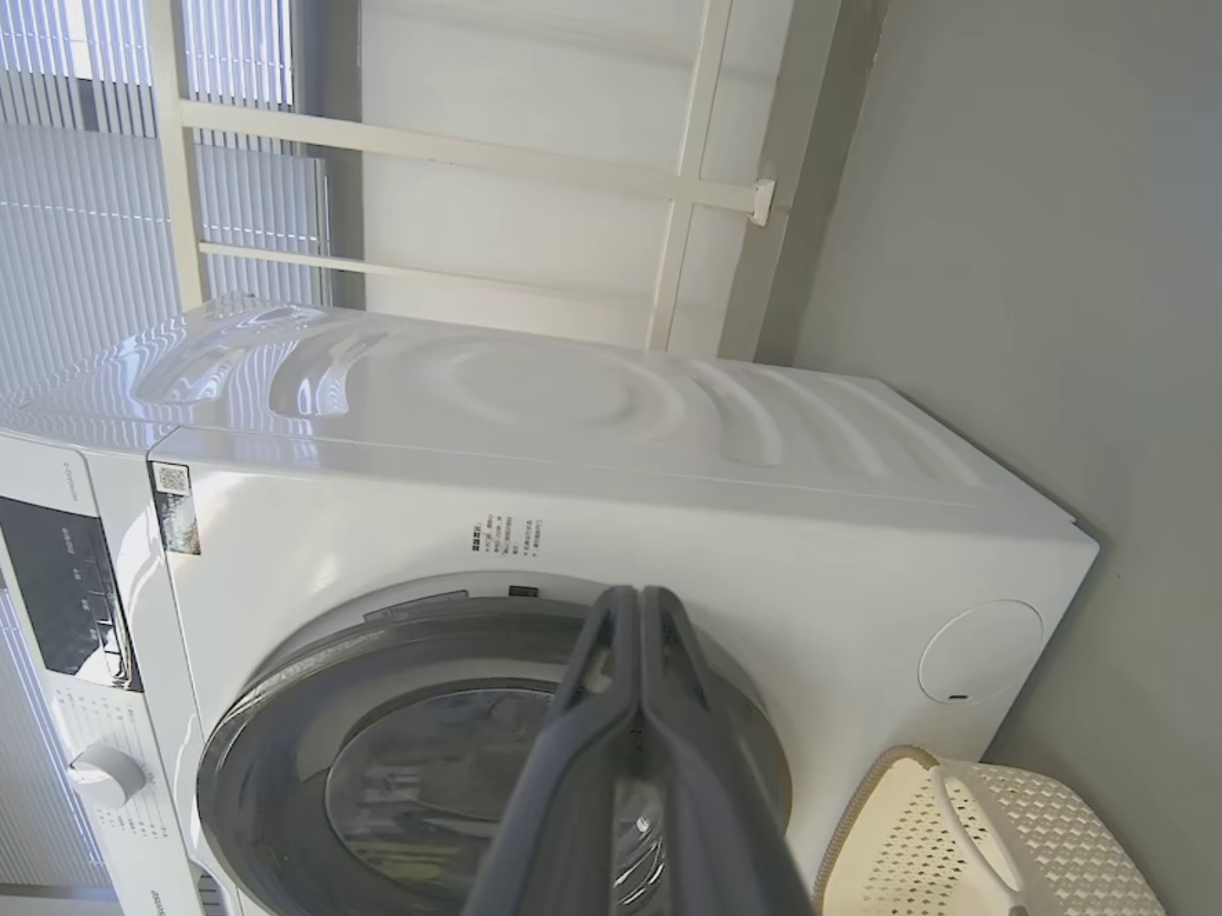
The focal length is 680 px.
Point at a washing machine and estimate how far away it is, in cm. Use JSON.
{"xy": [322, 501], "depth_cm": 42.1}
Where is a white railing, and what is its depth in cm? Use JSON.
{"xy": [683, 188], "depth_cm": 104.7}
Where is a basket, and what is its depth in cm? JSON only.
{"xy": [928, 908], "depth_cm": 63.1}
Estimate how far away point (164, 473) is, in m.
0.410
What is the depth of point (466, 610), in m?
0.428
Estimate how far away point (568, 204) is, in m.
1.065
